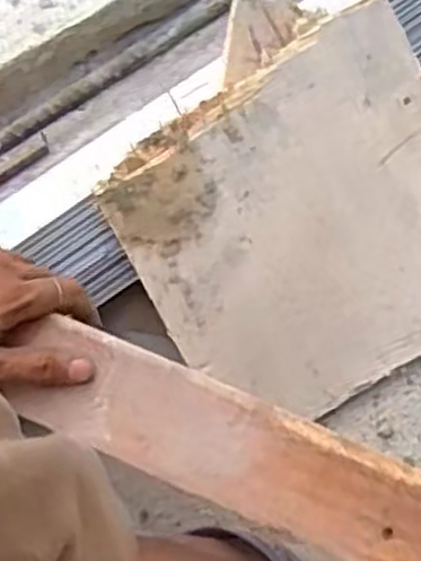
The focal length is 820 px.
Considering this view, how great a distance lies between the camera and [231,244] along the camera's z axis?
0.572 m

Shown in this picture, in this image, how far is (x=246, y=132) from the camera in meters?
0.566

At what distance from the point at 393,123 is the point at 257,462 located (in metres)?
0.260

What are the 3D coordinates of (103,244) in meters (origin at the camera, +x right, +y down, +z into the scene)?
(-0.076, -0.026, 0.577)

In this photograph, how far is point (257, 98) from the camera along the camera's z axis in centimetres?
56.6

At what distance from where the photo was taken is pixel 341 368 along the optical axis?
1.928ft

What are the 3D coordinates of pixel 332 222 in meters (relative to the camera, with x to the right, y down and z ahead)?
(0.087, -0.041, 0.580)

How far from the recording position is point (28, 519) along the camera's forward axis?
288 mm

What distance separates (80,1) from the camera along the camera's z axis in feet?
2.139

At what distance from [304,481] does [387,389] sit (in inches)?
6.13

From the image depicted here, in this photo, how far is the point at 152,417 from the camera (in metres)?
0.486

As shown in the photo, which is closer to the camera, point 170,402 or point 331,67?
point 170,402

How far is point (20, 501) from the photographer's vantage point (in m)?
0.281

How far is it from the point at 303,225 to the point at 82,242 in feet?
0.510

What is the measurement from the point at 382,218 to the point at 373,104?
0.082 metres

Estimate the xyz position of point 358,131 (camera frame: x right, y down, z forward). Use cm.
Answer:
(10.5, -10.6, 57.4)

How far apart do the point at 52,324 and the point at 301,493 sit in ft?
0.578

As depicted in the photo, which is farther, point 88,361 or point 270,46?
point 270,46

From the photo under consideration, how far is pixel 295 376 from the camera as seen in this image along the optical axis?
22.96 inches

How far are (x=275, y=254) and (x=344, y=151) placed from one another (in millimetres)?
88

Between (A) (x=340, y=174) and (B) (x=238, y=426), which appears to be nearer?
(B) (x=238, y=426)
